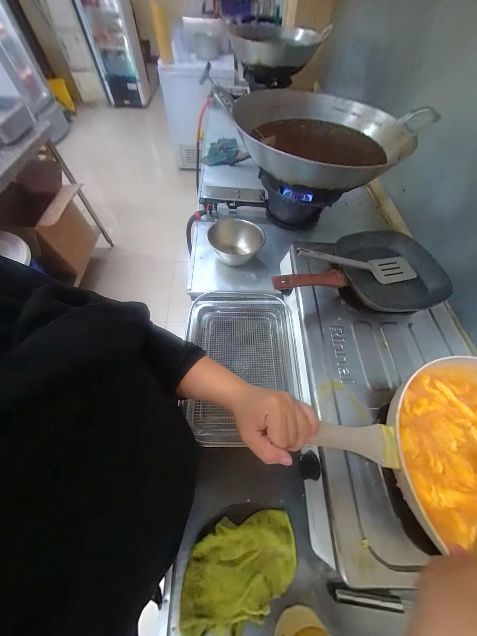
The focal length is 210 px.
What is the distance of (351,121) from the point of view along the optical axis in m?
0.751

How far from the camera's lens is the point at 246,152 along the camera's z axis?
1047 mm

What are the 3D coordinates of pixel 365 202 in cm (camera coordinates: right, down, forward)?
(59.9, -54.3, 98.2)

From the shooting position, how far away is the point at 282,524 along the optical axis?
1.317 feet

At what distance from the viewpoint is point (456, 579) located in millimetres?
137

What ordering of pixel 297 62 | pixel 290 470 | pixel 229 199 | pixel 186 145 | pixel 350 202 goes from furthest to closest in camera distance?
pixel 186 145 → pixel 297 62 → pixel 350 202 → pixel 229 199 → pixel 290 470

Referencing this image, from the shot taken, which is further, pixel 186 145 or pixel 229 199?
pixel 186 145

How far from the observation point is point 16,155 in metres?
0.979

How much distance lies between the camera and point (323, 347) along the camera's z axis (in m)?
0.470

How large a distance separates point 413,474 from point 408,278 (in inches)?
16.69

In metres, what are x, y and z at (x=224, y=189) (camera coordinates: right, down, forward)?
(-0.054, -0.509, 0.824)

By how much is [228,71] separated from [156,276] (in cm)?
172.2

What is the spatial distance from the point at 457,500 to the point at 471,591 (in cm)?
22.1

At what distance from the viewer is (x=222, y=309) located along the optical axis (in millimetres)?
626

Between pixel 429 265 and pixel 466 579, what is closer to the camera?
pixel 466 579

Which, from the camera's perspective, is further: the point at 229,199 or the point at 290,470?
the point at 229,199

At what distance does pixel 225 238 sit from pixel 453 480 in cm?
77.1

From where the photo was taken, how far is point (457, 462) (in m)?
0.303

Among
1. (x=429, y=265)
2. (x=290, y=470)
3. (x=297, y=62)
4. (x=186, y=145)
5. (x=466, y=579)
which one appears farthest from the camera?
(x=186, y=145)

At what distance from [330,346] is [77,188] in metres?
1.728

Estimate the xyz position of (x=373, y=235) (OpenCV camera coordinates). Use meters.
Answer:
(0.364, -0.222, 0.563)

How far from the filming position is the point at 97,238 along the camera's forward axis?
1.720 metres

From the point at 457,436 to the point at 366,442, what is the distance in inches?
6.59
